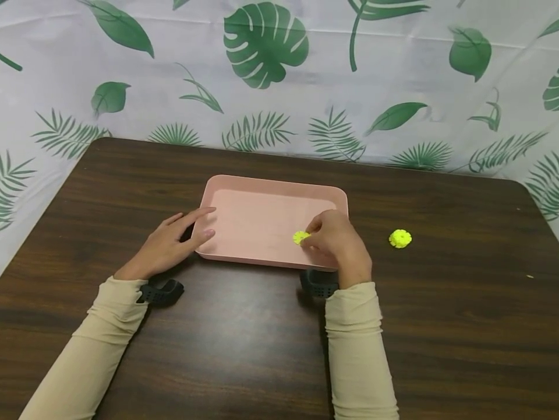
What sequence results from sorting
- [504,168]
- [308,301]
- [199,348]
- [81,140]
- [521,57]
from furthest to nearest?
1. [504,168]
2. [81,140]
3. [521,57]
4. [308,301]
5. [199,348]

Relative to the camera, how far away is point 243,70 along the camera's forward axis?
513mm

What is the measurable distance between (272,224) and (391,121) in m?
0.358

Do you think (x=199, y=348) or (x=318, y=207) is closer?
(x=199, y=348)

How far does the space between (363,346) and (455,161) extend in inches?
22.92

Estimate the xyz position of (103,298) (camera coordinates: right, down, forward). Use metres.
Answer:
(-0.241, 0.134, 0.369)

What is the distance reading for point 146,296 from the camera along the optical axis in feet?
1.293

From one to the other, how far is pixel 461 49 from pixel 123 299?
69.5 centimetres

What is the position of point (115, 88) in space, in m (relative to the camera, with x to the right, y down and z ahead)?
(-0.324, -0.267, 0.535)

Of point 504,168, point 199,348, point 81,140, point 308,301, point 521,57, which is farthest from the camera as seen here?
point 504,168

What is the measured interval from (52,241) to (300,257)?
43.8 centimetres

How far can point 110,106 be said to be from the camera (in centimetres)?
56.5

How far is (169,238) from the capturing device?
443mm

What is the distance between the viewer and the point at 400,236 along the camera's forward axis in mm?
536

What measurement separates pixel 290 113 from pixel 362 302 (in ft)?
1.414

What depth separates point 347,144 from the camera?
2.150 ft

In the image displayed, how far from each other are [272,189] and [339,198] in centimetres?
14.1

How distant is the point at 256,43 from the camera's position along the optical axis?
1.576 feet

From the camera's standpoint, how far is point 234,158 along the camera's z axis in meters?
0.659

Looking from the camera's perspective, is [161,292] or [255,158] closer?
[161,292]

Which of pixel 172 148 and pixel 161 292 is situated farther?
pixel 172 148

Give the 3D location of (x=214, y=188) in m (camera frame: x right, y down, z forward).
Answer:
(-0.134, -0.050, 0.569)

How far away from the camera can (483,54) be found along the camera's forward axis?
1.663 feet
